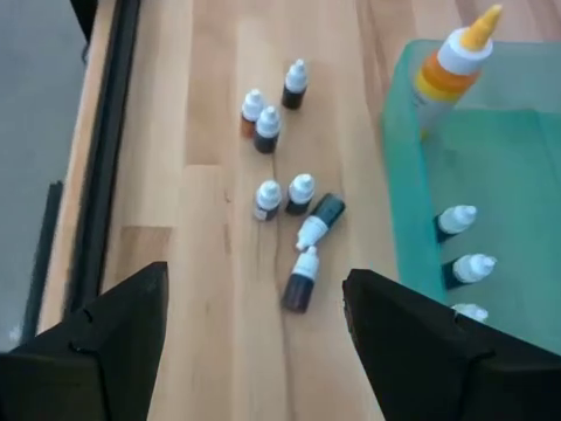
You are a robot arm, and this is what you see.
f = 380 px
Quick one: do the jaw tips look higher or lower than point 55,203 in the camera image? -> The jaw tips are lower in the camera image.
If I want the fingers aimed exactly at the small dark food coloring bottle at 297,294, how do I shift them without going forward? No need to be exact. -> Approximately 1 inch right and 3 inches down.
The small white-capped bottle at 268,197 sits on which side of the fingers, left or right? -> My answer: right.
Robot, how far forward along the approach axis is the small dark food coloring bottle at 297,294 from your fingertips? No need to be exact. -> Still 5 inches.
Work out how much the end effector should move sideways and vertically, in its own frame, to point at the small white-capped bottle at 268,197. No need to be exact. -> It's 1 inch right and 1 inch down in the gripper's frame.
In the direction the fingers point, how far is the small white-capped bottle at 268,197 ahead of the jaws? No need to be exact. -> Roughly 6 inches ahead of the tips.
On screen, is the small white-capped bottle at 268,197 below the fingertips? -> No.
